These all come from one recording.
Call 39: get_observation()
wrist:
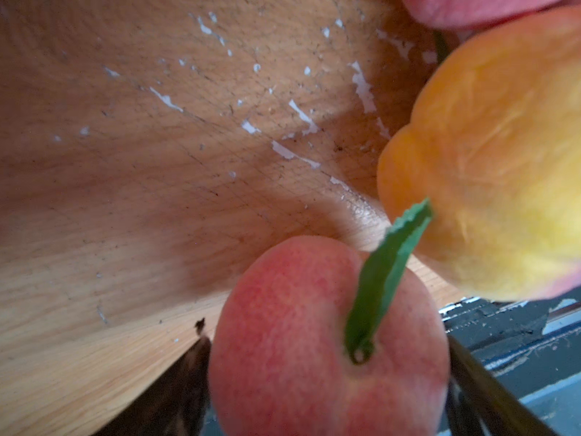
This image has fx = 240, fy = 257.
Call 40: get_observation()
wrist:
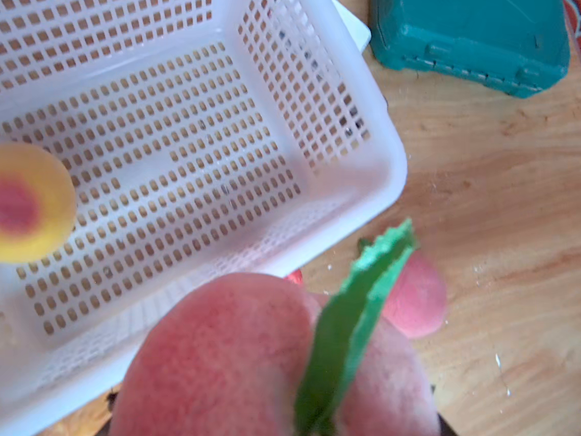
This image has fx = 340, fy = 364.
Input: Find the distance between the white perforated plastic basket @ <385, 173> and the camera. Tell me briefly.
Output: The depth is 28.7 cm.
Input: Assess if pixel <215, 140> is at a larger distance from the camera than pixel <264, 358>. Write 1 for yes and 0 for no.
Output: 1
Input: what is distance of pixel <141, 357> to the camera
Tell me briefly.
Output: The camera is 7.2 cm from pixel <141, 357>.
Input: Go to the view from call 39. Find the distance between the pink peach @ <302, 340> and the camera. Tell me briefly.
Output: Roughly 6.5 cm.
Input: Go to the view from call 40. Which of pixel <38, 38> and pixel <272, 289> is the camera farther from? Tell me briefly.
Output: Pixel <38, 38>, it's more distant.
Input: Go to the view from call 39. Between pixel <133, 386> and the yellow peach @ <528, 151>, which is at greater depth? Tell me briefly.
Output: Pixel <133, 386>, it's more distant.
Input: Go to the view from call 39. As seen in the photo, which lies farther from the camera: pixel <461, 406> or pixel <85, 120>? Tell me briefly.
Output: Pixel <85, 120> is further.
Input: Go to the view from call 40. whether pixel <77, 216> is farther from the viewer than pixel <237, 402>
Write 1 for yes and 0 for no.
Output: 1
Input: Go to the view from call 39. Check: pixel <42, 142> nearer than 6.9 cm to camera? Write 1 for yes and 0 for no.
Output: 0
